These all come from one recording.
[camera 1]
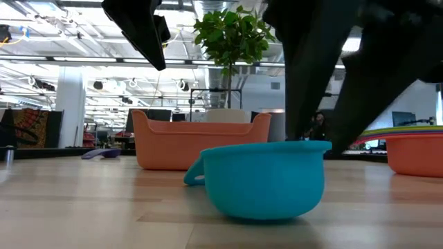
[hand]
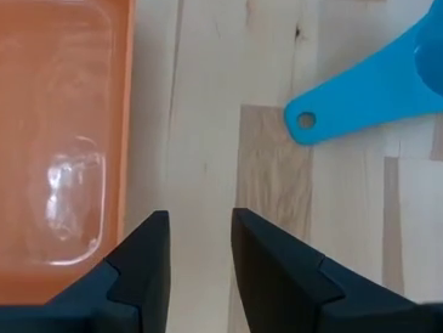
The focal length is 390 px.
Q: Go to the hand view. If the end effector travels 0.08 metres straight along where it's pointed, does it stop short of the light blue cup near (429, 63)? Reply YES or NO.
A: YES
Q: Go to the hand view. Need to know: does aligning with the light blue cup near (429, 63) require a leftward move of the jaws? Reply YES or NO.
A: NO
